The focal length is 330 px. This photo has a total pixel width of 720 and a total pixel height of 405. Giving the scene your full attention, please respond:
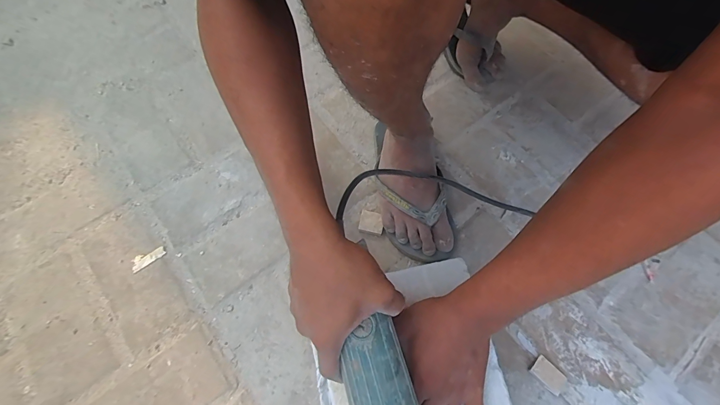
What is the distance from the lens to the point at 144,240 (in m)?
0.50

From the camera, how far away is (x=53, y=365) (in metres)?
0.43

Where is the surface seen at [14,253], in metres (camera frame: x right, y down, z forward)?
(-0.518, 0.076, 0.497)

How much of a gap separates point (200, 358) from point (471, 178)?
18.53 inches

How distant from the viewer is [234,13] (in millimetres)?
256

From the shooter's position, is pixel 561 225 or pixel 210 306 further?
pixel 210 306

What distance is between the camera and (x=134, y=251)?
1.627 feet

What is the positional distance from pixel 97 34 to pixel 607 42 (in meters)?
0.86

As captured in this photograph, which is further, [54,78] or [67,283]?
[54,78]

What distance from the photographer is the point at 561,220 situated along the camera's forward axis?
0.24 meters

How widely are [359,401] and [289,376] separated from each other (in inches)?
7.55

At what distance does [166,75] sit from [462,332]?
651 millimetres

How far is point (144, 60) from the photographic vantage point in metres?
0.62

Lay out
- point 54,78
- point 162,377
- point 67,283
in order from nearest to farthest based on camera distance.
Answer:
1. point 162,377
2. point 67,283
3. point 54,78

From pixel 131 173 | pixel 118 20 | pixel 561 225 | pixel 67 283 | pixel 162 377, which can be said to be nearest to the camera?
pixel 561 225

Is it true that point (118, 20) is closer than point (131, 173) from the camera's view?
No

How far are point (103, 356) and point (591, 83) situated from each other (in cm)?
89.0

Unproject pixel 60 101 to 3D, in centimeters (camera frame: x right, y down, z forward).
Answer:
(-53.7, -18.0, 59.5)

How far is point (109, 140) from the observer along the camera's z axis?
56.6 centimetres

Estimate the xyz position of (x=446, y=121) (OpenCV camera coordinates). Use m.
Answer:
(0.150, -0.141, 0.577)

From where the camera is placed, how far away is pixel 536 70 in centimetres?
61.9

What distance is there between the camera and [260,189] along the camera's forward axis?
530 millimetres

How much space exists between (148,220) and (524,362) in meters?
0.58
